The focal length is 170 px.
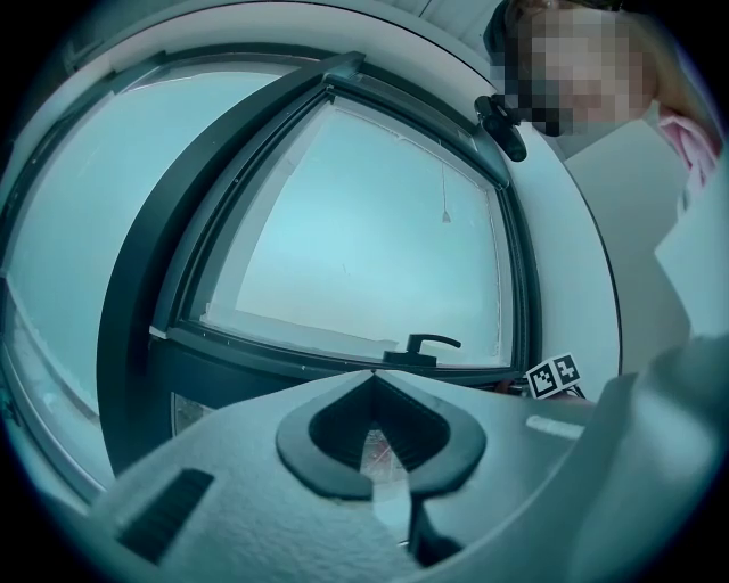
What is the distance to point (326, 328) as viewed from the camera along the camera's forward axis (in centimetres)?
30.0

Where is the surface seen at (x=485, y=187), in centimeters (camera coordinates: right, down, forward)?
(52.7, -46.2, 62.5)

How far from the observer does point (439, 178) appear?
0.528 m

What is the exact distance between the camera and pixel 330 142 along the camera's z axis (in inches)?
15.42

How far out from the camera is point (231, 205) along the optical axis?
22.7 centimetres

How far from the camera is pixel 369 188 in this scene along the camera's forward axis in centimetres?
40.2

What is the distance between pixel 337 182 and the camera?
0.372 m

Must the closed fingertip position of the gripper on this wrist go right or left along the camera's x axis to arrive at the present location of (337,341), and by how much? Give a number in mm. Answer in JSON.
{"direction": "left", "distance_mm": 65}

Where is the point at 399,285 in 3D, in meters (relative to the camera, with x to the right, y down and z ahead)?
(0.066, -0.009, 0.374)

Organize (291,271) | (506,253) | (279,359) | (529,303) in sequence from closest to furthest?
(279,359), (291,271), (529,303), (506,253)

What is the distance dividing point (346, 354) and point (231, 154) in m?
0.417

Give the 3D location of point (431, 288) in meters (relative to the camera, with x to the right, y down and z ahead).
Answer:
(0.151, -0.001, 0.406)

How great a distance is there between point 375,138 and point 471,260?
50.7cm

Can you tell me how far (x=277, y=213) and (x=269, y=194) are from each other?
0.054 m

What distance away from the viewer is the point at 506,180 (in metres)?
0.576

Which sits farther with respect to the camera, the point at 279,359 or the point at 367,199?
the point at 367,199

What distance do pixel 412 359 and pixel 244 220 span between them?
0.421m

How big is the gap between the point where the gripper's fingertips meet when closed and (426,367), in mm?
244

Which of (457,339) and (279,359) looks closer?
(279,359)

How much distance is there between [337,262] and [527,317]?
597 mm

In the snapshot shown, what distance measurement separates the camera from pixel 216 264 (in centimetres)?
23.2

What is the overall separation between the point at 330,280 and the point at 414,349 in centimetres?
20.8

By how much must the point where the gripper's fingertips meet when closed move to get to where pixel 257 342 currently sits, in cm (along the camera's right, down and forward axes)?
(-16.5, 2.2, 10.3)

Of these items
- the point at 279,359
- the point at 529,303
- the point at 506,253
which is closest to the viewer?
the point at 279,359

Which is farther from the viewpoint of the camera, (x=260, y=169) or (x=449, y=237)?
(x=449, y=237)

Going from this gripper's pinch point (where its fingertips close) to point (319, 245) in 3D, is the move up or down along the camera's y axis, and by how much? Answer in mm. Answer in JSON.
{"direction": "up", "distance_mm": 140}

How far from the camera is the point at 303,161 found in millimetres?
351
